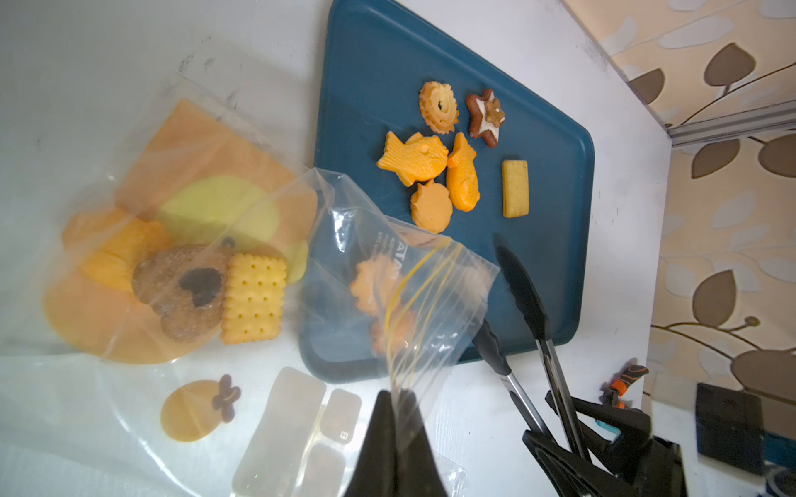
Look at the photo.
Depth-wise, of the square yellow cracker located at (255,278) and the blue tray, the nearer is the square yellow cracker.
At its longest, the square yellow cracker located at (255,278) measures roughly 4.7 centimetres.
